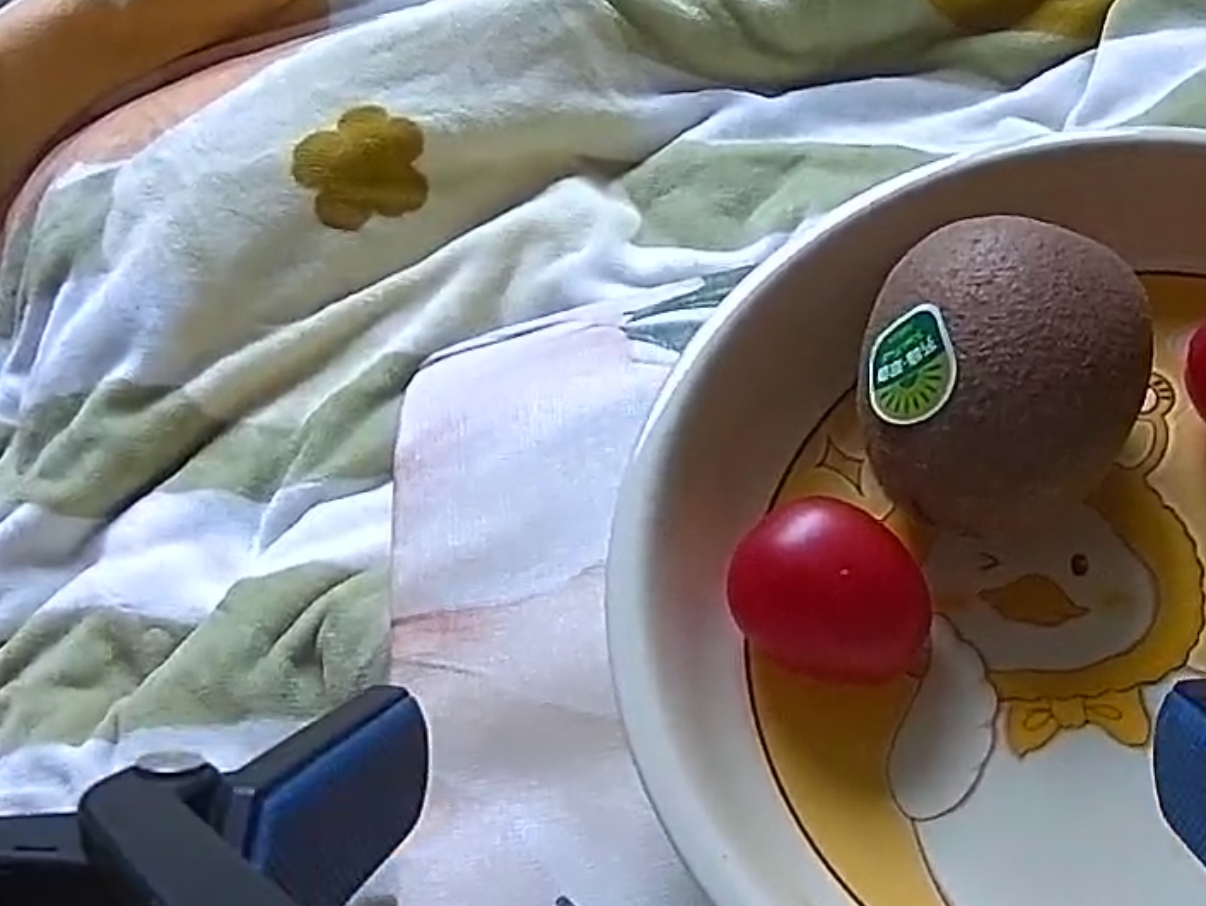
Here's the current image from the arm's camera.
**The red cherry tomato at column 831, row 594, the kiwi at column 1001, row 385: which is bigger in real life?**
The kiwi

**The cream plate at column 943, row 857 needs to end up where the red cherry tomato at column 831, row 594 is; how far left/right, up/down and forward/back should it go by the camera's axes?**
Left 0.018m, up 0.042m, forward 0.007m

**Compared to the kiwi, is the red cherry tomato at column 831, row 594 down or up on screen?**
Down

